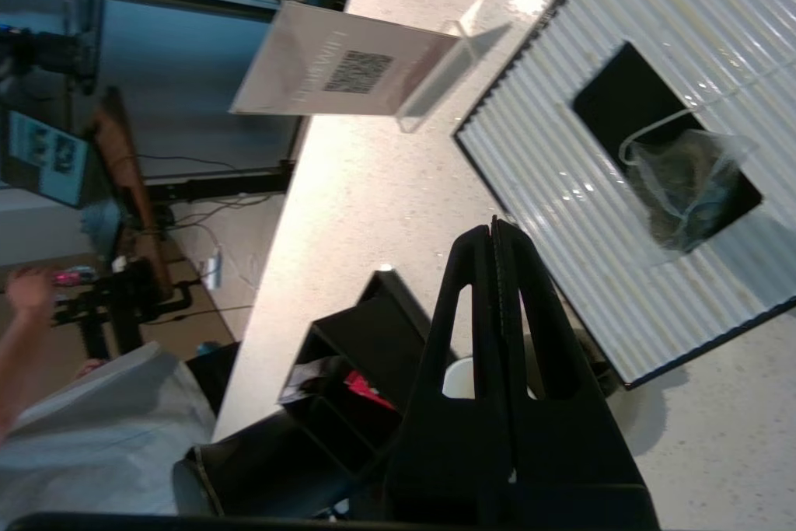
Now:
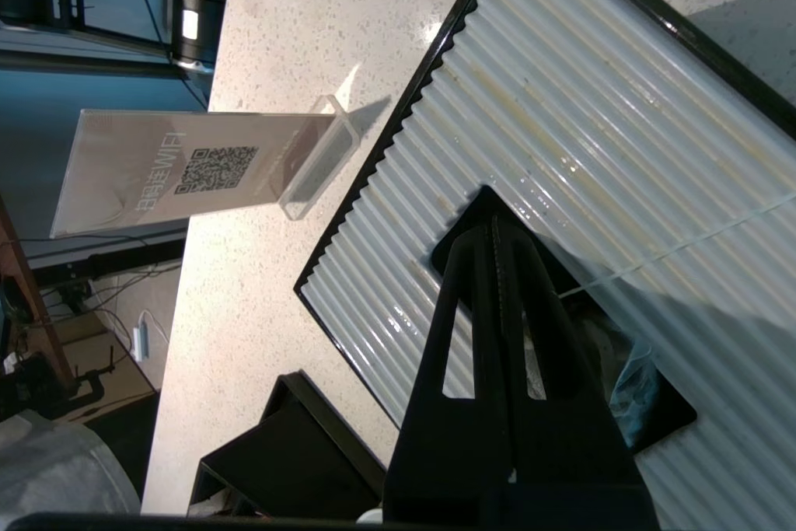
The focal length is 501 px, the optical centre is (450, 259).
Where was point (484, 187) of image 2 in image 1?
[626, 43]
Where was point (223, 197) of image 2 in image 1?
[356, 101]
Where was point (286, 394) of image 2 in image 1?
[379, 286]
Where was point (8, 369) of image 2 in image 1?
[117, 269]
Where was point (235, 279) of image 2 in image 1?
[343, 187]
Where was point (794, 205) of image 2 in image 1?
out of view
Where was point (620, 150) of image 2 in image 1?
[734, 7]
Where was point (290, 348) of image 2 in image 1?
[385, 250]
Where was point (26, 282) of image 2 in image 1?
[141, 193]
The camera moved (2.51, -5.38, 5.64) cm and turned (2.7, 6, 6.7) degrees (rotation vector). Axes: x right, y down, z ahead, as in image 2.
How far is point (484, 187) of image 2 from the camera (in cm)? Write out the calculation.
Same point in image 1: (626, 43)
Lens distortion: small
Without the rotation = (626, 43) rotated by (-2.7, -6, -6.7) degrees = (543, 61)
Shift in y = 61 - 187 = -126 px
Pixels from centre = 61 - 259 = -198 px
Depth = (focal length × move down - pixels from centre × move ahead) / shift = (501 × (-5.38) - (-198) × 5.64) / (-126) = (-2695.38 - (-1116.72)) / (-126) = -1578.66 / (-126) = 12.5 cm
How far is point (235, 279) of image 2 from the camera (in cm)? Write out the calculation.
Same point in image 1: (343, 187)
Lens distortion: small
Without the rotation = (343, 187) rotated by (-2.7, -6, -6.7) degrees = (281, 226)
Shift in y = 226 - 279 = -53 px
Pixels from centre = 226 - 259 = -33 px
Depth = (focal length × move down - pixels from centre × move ahead) / shift = (501 × (-5.38) - (-33) × 5.64) / (-53) = (-2695.38 - (-186.12)) / (-53) = -2509.26 / (-53) = 47.3 cm
